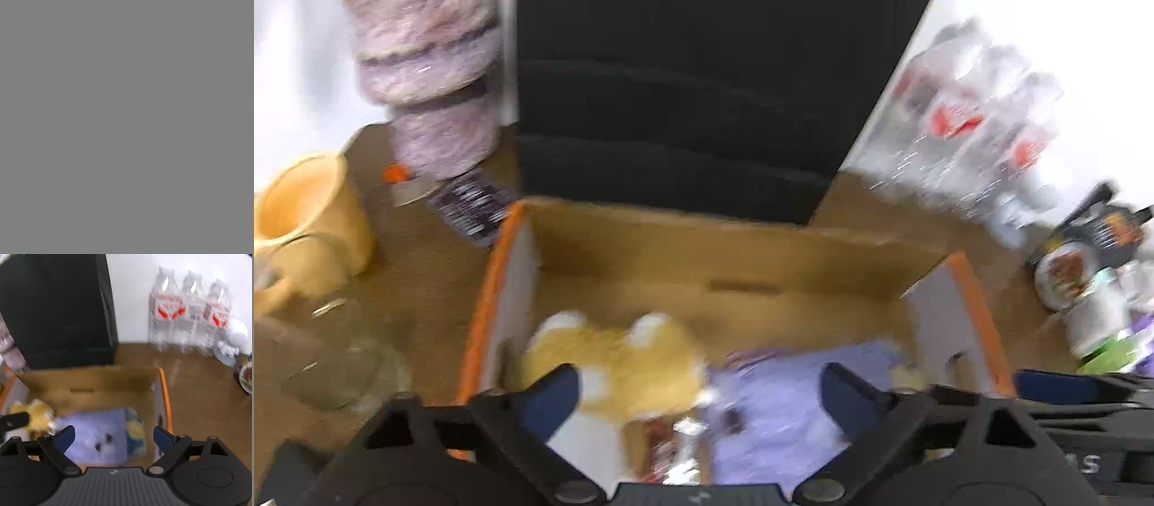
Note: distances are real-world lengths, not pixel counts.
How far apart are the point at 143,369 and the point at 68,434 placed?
0.181 meters

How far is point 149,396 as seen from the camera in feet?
0.961

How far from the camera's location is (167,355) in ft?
1.240

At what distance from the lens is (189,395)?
28.9cm

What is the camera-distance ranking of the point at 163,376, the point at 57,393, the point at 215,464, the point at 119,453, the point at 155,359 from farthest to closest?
the point at 155,359 → the point at 57,393 → the point at 163,376 → the point at 119,453 → the point at 215,464

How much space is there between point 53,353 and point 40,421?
17.6cm

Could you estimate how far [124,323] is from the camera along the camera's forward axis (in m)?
0.377

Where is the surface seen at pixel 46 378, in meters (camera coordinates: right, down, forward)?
(-0.177, -0.007, 0.287)

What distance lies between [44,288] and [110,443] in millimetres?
305

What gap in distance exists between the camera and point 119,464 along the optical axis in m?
0.200

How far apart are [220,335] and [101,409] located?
0.370 meters

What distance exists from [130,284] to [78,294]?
141mm

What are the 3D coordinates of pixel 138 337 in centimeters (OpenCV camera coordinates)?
(3.6, -12.6, 41.1)

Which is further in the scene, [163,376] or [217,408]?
[217,408]

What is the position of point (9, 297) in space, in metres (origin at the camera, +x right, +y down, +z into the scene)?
(-0.243, -0.189, 0.196)

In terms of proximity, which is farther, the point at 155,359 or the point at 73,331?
the point at 155,359

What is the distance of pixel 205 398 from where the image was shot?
0.921 ft

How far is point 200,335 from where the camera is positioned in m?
0.352

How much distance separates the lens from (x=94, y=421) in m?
0.251

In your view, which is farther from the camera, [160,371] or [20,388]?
[20,388]

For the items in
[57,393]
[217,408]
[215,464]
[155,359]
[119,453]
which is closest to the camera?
[215,464]

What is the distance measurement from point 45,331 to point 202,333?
1.294ft

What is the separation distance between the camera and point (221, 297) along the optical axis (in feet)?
0.815
